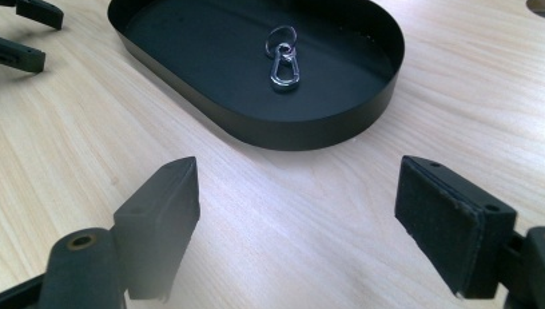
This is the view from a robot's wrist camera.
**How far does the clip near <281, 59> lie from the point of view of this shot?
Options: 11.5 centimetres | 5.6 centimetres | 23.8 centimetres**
23.8 centimetres

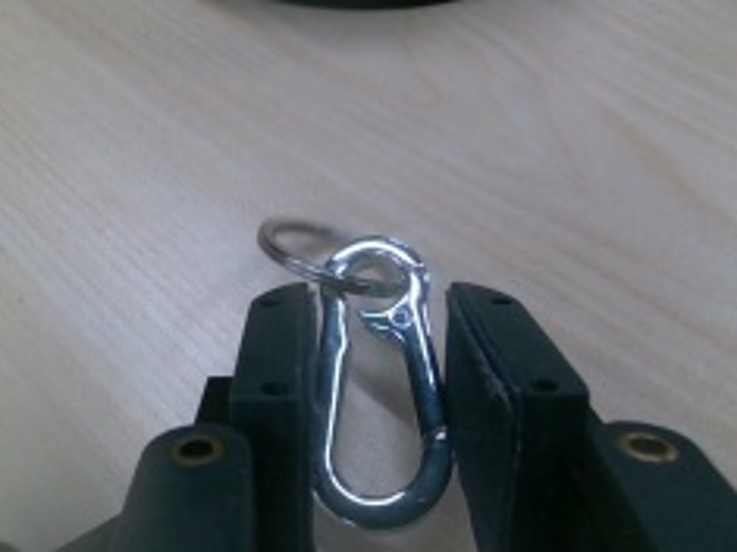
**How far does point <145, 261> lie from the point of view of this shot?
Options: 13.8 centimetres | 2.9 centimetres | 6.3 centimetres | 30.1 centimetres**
13.8 centimetres

